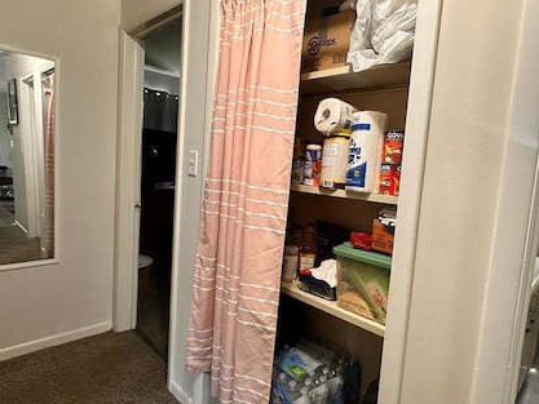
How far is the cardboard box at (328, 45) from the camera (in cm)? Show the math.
Opposite edges: (329, 15), (329, 69)
Physical size: about 18.6 cm
Size in the image = 69 - 15 = 54 px
Focal length: about 320 px
Depth = focal length * physical size / size in the image = 320 * 18.6 / 54 = 110.2 cm
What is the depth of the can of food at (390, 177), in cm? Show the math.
Opposite edges: (391, 163), (388, 195)
Physical size: about 9.6 cm
Size in the image = sqrt((391 - 388)^2 + (195 - 163)^2) = 32 px
Depth = focal length * physical size / size in the image = 320 * 9.6 / 32 = 96.0 cm
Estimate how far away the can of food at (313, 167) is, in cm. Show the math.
Opposite edges: (314, 143), (311, 184)
Physical size: about 15.3 cm
Size in the image = sqrt((314 - 311)^2 + (184 - 143)^2) = 41 px
Depth = focal length * physical size / size in the image = 320 * 15.3 / 41 = 119.4 cm
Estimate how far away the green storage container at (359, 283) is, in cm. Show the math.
Opposite edges: (337, 245), (384, 324)
Physical size: about 28.8 cm
Size in the image = sqrt((384 - 337)^2 + (324 - 245)^2) = 92 px
Depth = focal length * physical size / size in the image = 320 * 28.8 / 92 = 100.2 cm
